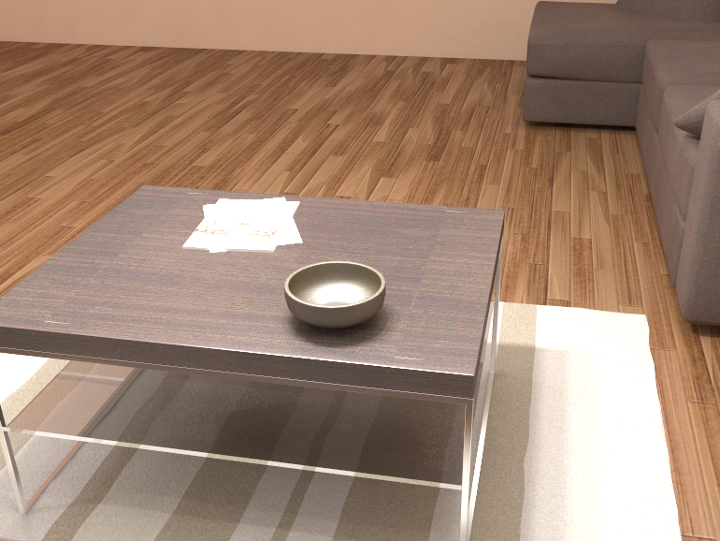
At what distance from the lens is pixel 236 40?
6.98 m

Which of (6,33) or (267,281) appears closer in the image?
(267,281)

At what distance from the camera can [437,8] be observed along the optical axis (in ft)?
21.3

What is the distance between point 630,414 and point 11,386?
6.17 feet

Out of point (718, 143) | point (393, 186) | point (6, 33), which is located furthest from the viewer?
point (6, 33)

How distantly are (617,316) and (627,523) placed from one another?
104 centimetres

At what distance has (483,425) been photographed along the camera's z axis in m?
2.35

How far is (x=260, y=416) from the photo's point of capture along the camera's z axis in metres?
1.99

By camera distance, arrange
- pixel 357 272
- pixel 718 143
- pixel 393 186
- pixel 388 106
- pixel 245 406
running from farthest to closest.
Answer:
pixel 388 106
pixel 393 186
pixel 718 143
pixel 245 406
pixel 357 272

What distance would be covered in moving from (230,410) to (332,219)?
614 mm

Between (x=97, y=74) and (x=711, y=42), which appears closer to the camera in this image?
(x=711, y=42)

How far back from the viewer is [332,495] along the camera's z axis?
212 cm

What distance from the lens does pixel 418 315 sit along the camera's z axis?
182cm

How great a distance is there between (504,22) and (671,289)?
153 inches

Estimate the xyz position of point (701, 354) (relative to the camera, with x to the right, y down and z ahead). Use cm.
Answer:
(112, 27, 268)

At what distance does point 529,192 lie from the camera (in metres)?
3.99

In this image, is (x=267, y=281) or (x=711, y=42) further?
(x=711, y=42)

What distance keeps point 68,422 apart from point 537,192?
264 centimetres

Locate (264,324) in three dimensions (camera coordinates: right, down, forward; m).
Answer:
(-0.21, 0.12, 1.81)

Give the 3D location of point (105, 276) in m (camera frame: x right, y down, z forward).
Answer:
(-0.62, 0.01, 2.03)

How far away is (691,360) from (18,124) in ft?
13.8

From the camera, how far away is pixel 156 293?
194cm

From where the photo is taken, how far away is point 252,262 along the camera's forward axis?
2.08 m
